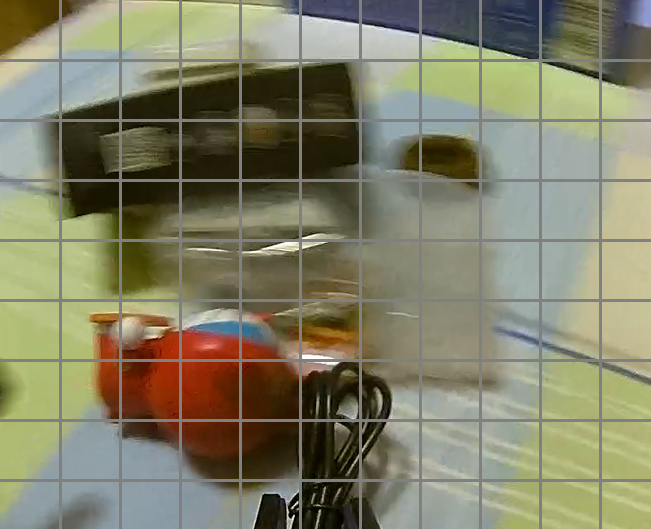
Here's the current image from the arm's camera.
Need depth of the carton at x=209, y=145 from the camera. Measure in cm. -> 22.7 centimetres.
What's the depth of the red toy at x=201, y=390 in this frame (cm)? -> 15.9 centimetres.
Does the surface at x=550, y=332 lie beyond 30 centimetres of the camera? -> Nope.
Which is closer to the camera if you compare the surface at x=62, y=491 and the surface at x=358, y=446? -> The surface at x=358, y=446.
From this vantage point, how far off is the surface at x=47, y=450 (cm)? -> 18.7 centimetres.
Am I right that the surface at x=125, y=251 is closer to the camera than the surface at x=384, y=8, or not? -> Yep.
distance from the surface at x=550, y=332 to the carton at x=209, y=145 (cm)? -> 14.7 centimetres.
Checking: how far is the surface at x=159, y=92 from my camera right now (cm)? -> 22.2 centimetres.
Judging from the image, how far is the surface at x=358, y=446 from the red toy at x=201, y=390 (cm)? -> 4.5 centimetres.
